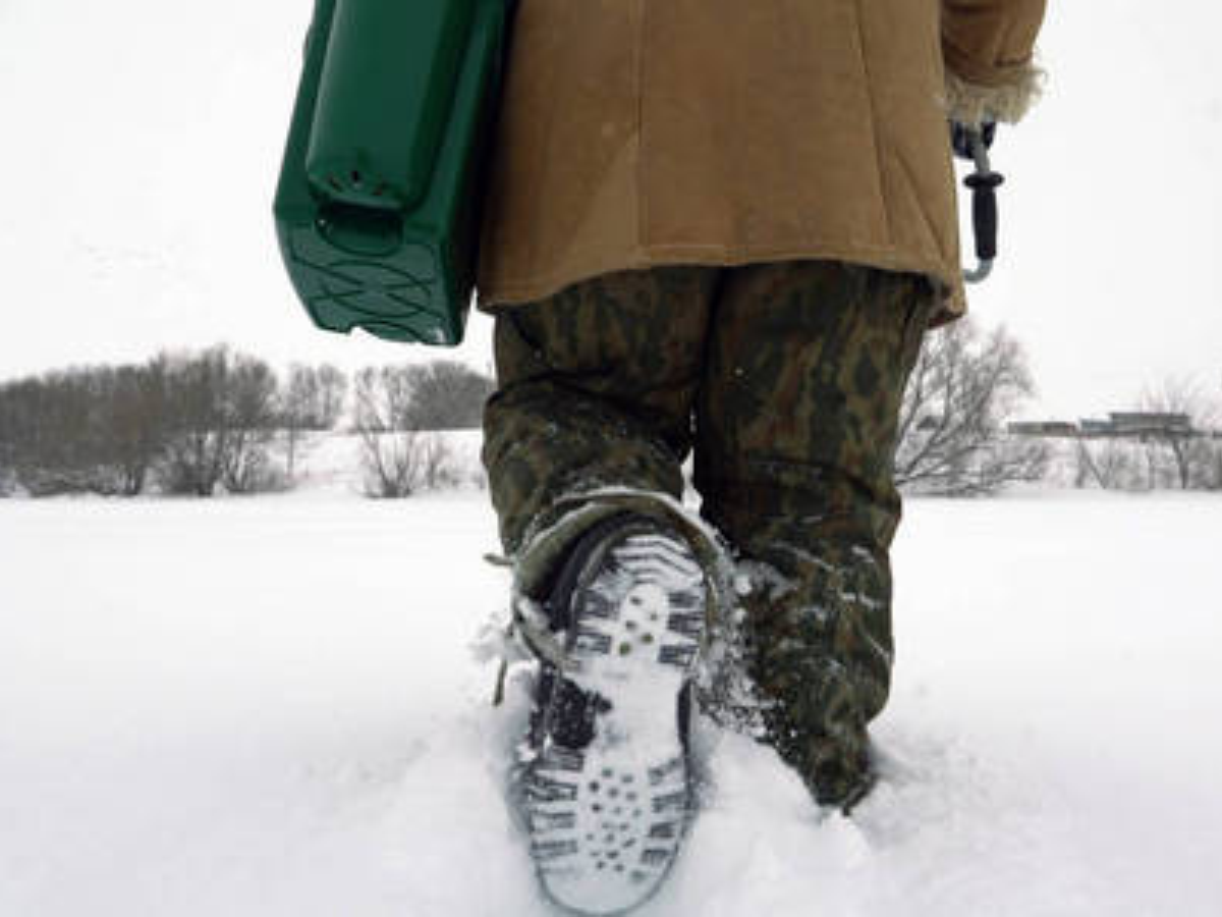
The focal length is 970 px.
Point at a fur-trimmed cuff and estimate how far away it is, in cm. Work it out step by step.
Pixel: (991, 96)
Edge pixels: (945, 105), (1040, 87)
Size in pixels = sqrt((1040 - 945)^2 + (105 - 87)^2) = 97 px
Actual size: about 15.0 cm
Depth = focal length * actual size / size in pixels = 970 * 15.0 / 97 = 150.0 cm
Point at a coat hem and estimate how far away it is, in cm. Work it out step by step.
Pixel: (722, 255)
Edge pixels: (478, 291), (954, 273)
Size in pixels = sqrt((954 - 478)^2 + (291 - 273)^2) = 476 px
Actual size: about 58.2 cm
Depth = focal length * actual size / size in pixels = 970 * 58.2 / 476 = 118.6 cm
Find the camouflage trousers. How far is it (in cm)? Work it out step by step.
Pixel: (753, 450)
Edge pixels: (612, 273), (887, 695)
Size in pixels = sqrt((887 - 612)^2 + (695 - 273)^2) = 504 px
Actual size: about 63.3 cm
Depth = focal length * actual size / size in pixels = 970 * 63.3 / 504 = 121.8 cm
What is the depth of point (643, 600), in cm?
95.8
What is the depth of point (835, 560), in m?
1.23
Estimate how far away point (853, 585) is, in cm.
123.8
